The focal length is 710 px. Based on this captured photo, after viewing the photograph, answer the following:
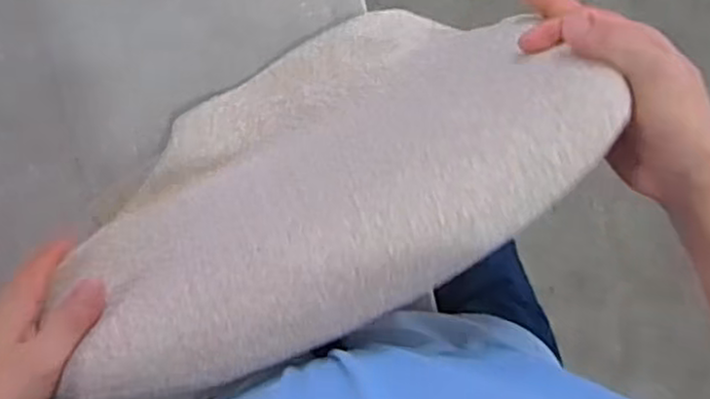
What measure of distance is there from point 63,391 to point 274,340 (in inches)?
5.67

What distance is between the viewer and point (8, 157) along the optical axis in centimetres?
60.9

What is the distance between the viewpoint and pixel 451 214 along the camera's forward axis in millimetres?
427

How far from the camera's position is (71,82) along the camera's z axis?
0.60m

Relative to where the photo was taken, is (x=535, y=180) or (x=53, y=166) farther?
(x=53, y=166)

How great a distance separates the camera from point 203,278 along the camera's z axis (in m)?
0.46

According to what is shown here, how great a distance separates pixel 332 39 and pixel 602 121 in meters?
0.25

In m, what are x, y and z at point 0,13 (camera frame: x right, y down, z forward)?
(-0.304, -0.160, 0.593)

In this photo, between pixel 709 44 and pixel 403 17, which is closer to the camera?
pixel 403 17

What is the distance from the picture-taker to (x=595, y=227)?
4.568 ft

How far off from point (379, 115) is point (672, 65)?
189 mm

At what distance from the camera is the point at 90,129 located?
0.61 meters

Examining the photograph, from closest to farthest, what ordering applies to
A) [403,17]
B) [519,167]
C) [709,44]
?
[519,167] → [403,17] → [709,44]

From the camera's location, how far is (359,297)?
1.411 feet

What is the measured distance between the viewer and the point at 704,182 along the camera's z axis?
17.06 inches

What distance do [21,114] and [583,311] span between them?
1179 millimetres

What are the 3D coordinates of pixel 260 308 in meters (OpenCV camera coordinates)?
(-0.059, 0.067, 0.432)

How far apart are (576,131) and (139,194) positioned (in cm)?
35.2

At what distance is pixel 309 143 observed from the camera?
0.53 metres

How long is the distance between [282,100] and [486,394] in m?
0.32

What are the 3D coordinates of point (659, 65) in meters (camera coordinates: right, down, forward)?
(0.183, -0.081, 0.440)

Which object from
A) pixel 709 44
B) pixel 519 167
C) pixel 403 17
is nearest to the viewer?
pixel 519 167
